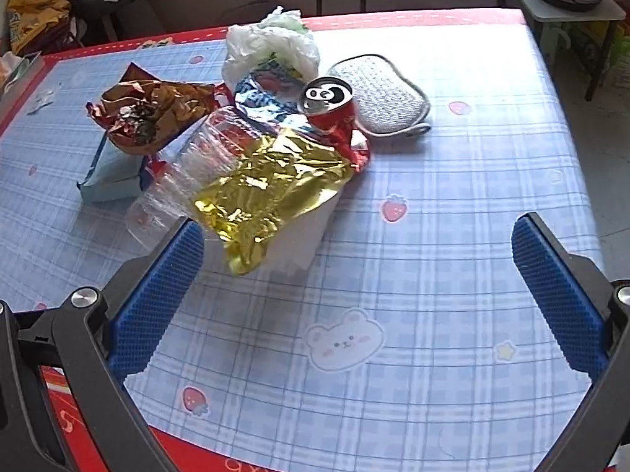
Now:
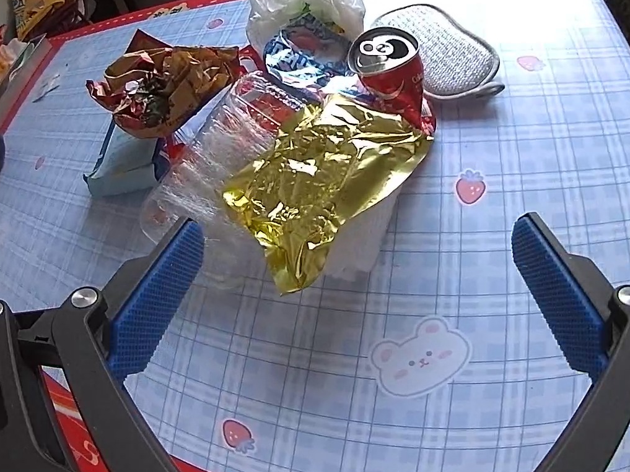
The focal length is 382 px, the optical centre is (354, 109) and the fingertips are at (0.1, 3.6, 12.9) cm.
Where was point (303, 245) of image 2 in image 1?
[252, 239]
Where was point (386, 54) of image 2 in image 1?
[327, 99]
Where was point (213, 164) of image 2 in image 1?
[189, 178]
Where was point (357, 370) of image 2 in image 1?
[293, 348]
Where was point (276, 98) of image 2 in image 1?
[242, 129]
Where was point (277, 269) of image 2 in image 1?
[232, 258]
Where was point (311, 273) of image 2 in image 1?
[256, 260]
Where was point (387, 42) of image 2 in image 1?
[329, 89]
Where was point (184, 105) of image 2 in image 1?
[167, 130]
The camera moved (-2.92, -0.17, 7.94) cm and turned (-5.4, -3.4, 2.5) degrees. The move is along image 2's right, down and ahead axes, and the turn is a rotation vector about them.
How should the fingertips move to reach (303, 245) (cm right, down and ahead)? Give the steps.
Same point in image 1: (252, 239)
Lens distortion: too large to triangulate
Estimated depth: about 21.6 cm
Right of the camera: about -3.0 cm
Down from the camera: about 8.1 cm
Offset = (right, down, depth) - fingertips = (-3.0, 8.1, 21.6) - (0.1, 3.6, 12.9) = (-3.1, 4.5, 8.7) cm
Between the fingers? no
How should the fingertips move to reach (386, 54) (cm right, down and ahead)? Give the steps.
Same point in image 1: (327, 99)
Lens distortion: small
Corrected for the turn = (327, 99) rotated by (5.4, 3.4, -2.5) degrees = (348, 64)
Shift in x = 348 - 386 = -38 px
Pixels from centre = 348 - 354 = -6 px
Depth = (focal length * move right - pixels from centre * move ahead) / shift = (382 * (-2.92) - (-6) * 7.94) / (-38) = (-1115.44 - (-47.64)) / (-38) = -1067.8 / (-38) = 28.1 cm
Right of the camera = (x - centre x) * depth / focal length = (386 - 354) * 28.1 / 382 = 2.4 cm
Down from the camera = (y - centre y) * depth / focal length = (54 - 109) * 28.1 / 382 = -4.0 cm
Offset = (right, down, depth) - fingertips = (2.4, -4.0, 28.1) - (0.1, 3.6, 12.9) = (2.3, -7.6, 15.2) cm
Between the fingers? no
